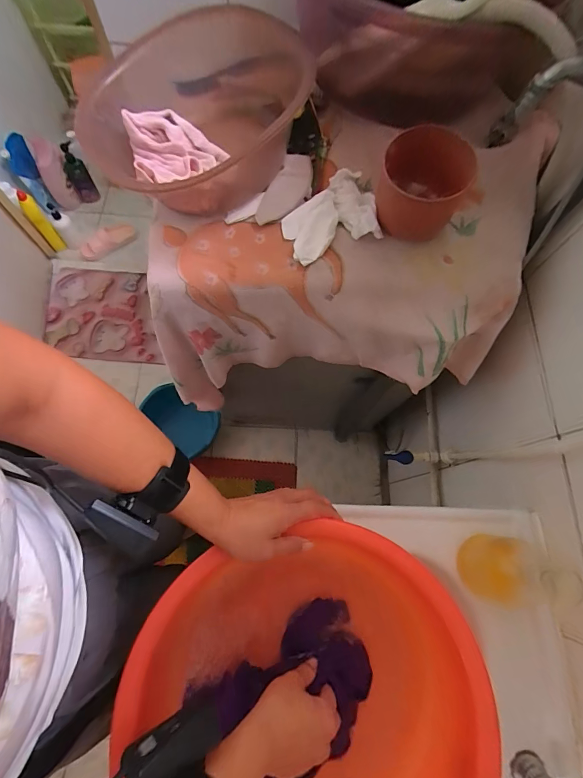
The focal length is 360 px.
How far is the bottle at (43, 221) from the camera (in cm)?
131.3
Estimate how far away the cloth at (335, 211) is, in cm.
46.9
